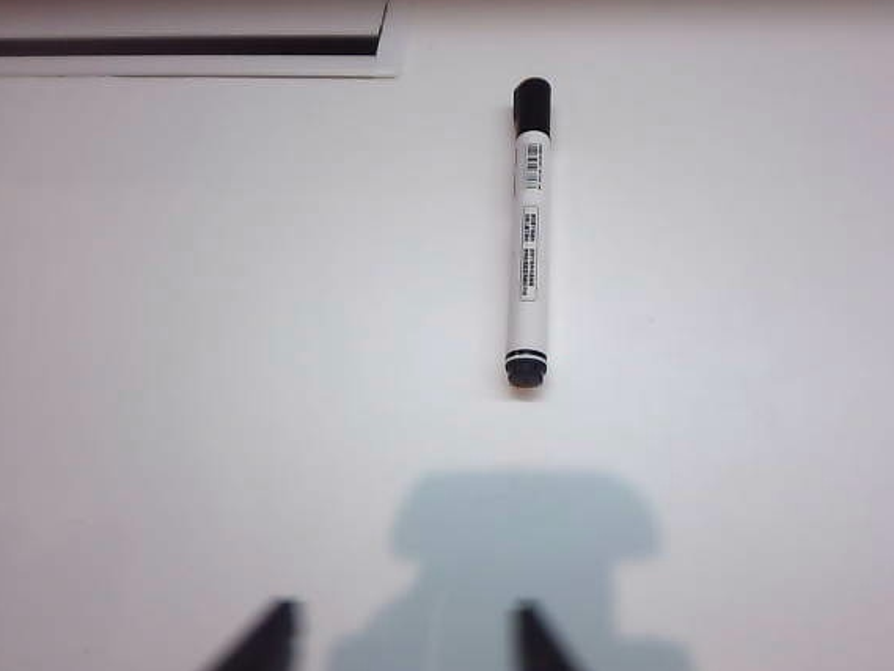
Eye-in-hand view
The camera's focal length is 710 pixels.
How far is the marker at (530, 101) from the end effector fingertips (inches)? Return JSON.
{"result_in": 10.3}
